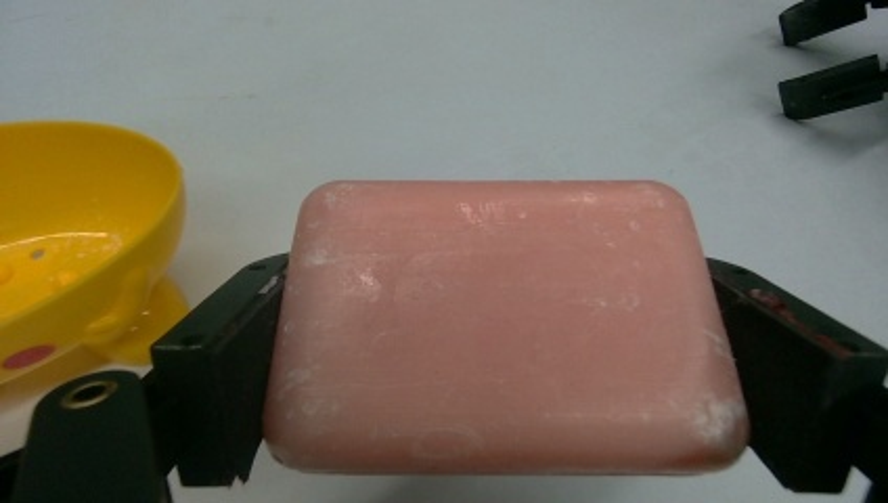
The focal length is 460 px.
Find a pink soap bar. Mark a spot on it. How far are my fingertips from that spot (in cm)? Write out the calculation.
Where the fingertips would meet: at (482, 282), depth ≈ 11.4 cm
Pink soap bar: at (501, 342), depth ≈ 7.2 cm
Forward = object depth − fingertip depth = 7.2 − 11.4 = -4.2 cm
Right of the fingertips ≈ -0.1 cm
Down from the fingertips ≈ 0.7 cm
Straight-line distance = √(forward² + right² + down²) = √((-4.2)² + (-0.1)² + 0.7²) = 4.3 cm
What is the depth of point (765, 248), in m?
0.20
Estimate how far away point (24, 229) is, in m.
0.15
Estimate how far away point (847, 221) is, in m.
0.21
